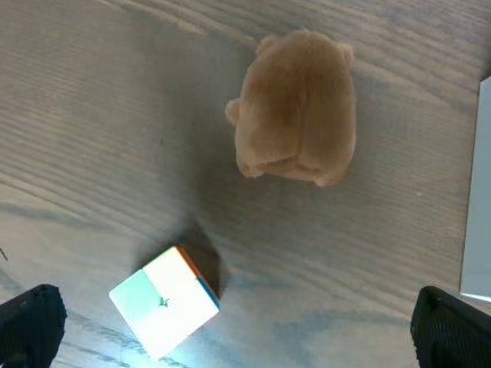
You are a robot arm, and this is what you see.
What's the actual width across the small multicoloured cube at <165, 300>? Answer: 51 mm
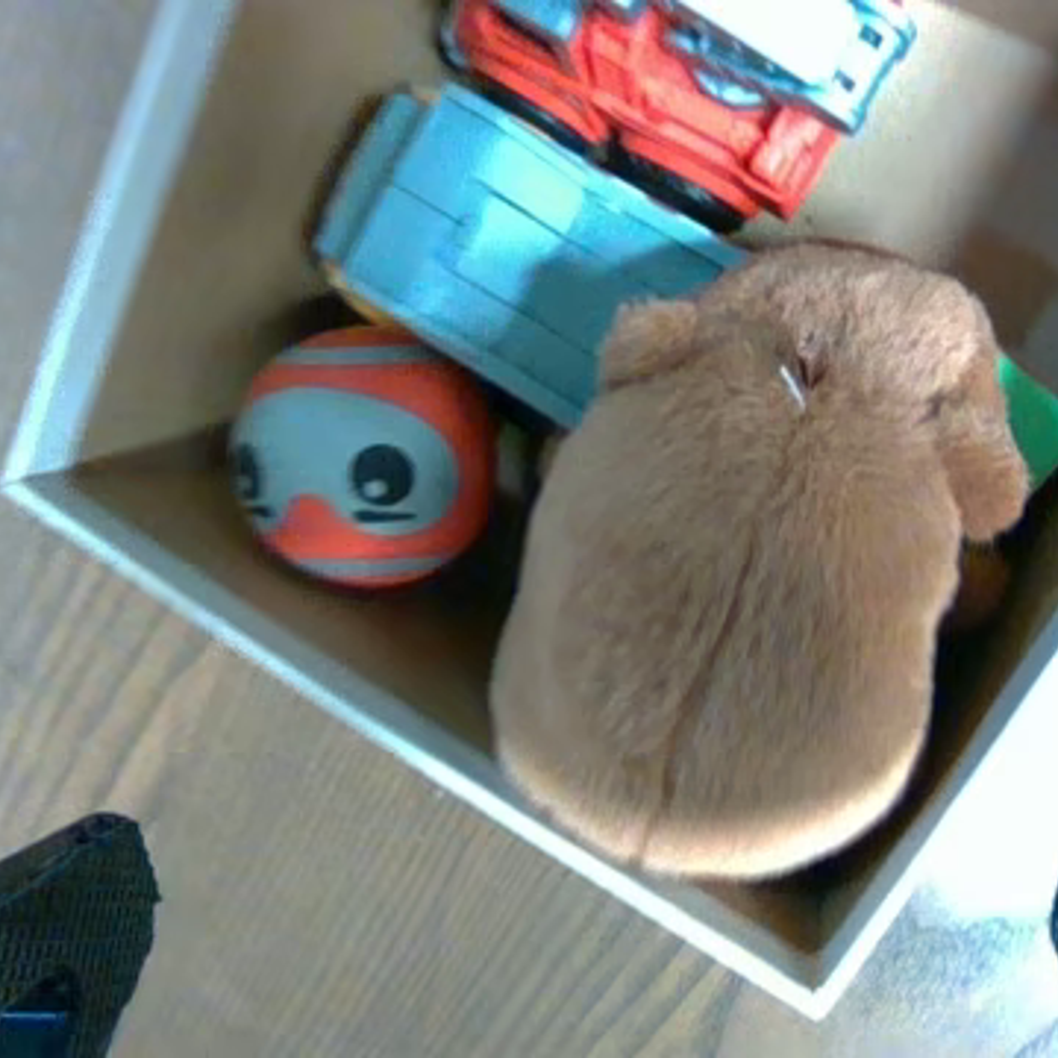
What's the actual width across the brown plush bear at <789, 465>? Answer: 63 mm
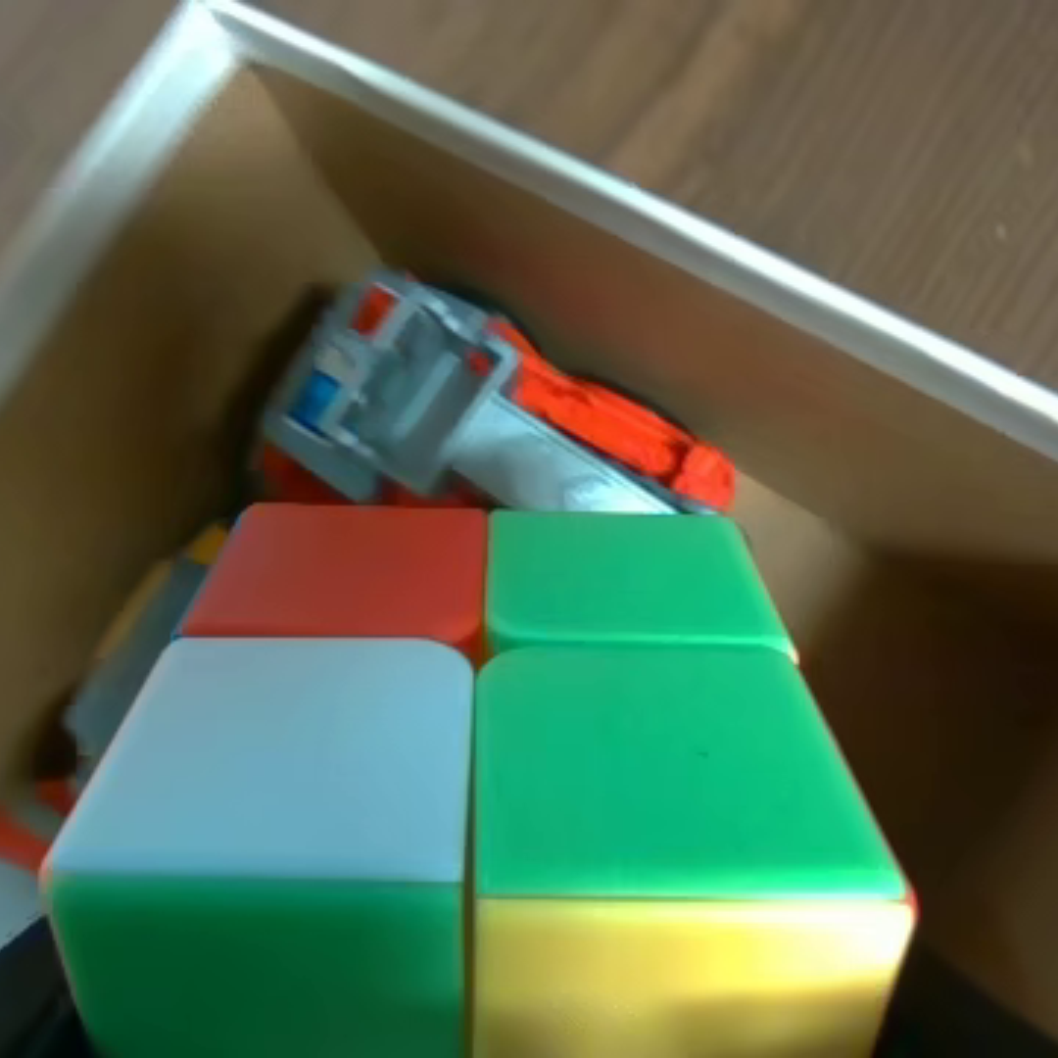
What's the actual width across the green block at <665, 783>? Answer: 25 mm
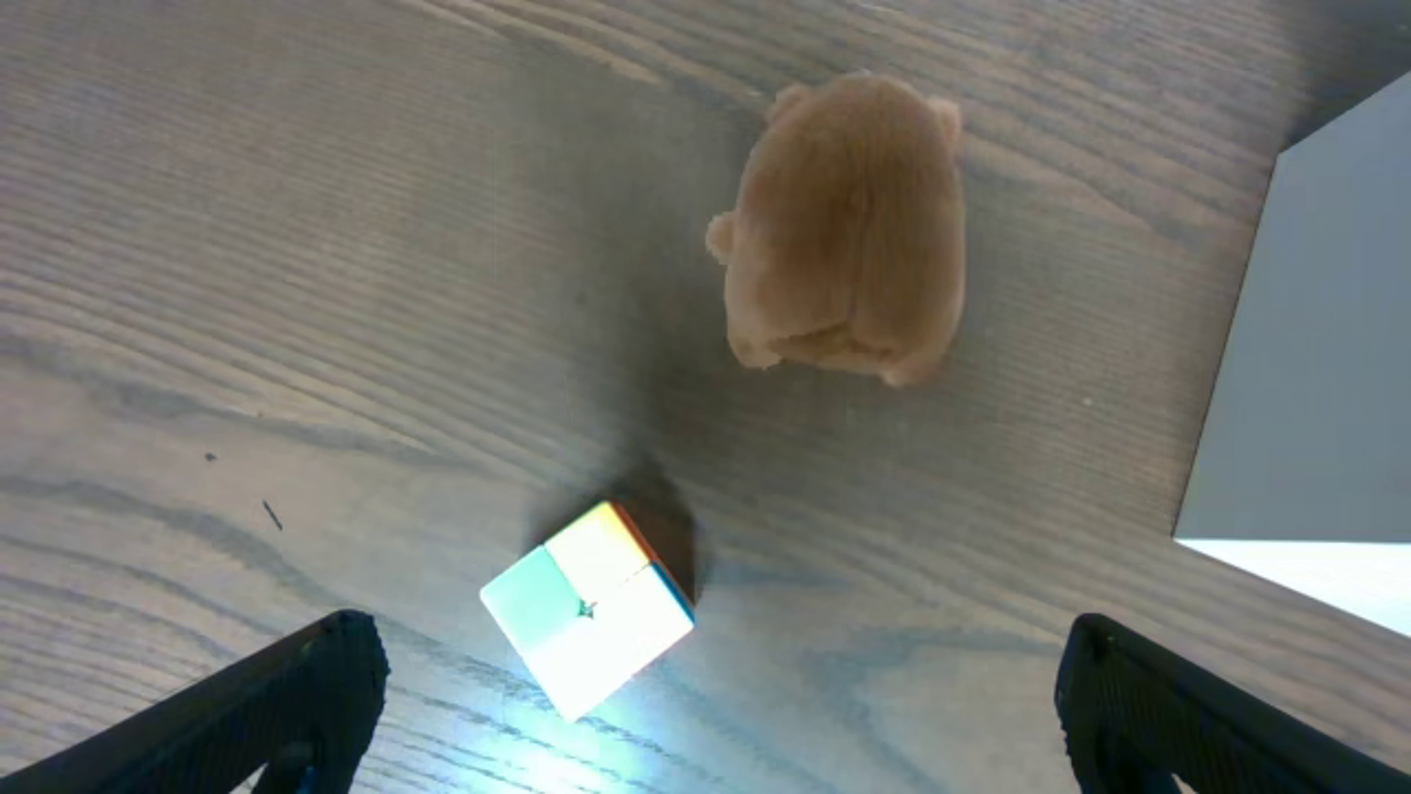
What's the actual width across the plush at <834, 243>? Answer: 97 mm
